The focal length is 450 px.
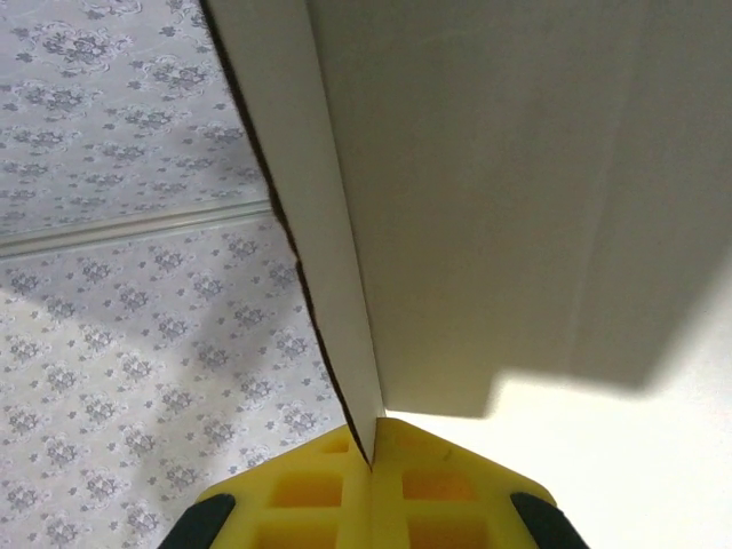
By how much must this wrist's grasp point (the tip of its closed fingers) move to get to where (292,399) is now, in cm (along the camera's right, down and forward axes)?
(-11.9, 15.9, 60.3)

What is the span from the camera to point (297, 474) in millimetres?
72

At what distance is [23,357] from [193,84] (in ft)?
1.90

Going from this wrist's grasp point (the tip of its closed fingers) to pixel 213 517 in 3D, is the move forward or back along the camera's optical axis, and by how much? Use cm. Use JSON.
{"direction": "back", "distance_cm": 3.5}

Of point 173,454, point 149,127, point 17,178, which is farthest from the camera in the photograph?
point 173,454

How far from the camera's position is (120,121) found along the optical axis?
1.631 ft

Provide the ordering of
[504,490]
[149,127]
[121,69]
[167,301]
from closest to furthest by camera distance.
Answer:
[504,490]
[121,69]
[149,127]
[167,301]

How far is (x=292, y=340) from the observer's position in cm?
71.5

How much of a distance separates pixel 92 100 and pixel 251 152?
0.20 meters

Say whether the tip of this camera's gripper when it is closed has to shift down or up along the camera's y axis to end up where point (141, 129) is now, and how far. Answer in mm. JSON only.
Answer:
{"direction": "up", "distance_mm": 205}

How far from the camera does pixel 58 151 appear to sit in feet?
1.75

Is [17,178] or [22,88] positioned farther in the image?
[17,178]

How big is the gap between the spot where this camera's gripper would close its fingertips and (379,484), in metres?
0.03

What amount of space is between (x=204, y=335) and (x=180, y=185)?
0.24 metres

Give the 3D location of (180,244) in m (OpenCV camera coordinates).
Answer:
(-0.319, -0.053, 0.758)

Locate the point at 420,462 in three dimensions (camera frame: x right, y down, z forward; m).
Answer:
(0.009, 0.031, 0.073)

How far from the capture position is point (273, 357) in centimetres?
71.1

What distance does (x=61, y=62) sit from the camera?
15.73 inches

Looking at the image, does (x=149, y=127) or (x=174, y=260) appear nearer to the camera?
(x=149, y=127)

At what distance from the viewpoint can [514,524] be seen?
56mm

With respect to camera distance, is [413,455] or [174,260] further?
[174,260]

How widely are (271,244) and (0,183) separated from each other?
37.0 cm

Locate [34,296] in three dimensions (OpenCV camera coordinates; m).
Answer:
(-0.565, 0.037, 0.751)

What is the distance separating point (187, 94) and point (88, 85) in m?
0.09

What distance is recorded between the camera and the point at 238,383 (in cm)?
70.6

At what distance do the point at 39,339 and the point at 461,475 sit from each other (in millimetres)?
872

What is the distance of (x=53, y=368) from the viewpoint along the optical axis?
72.3cm
